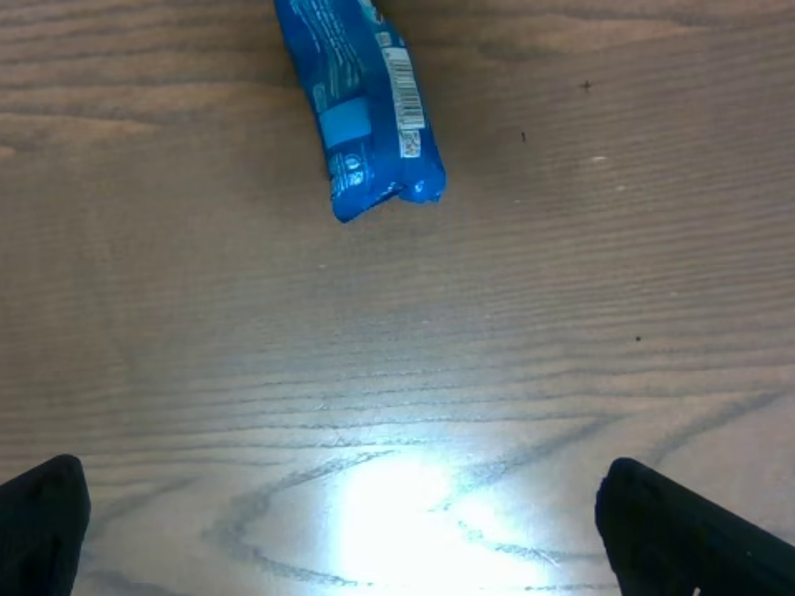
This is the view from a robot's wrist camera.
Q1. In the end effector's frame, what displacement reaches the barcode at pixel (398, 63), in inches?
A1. right 1.0 in, then up 2.4 in, then forward 7.2 in

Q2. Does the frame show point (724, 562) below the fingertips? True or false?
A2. true

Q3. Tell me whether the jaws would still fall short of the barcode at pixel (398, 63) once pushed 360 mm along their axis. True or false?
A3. false

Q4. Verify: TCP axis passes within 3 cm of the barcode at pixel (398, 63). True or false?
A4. false

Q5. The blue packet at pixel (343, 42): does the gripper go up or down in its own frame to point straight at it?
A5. up

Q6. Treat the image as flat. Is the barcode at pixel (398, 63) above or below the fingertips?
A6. above

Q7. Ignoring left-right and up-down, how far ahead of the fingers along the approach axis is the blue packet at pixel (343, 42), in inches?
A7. 7.4 in

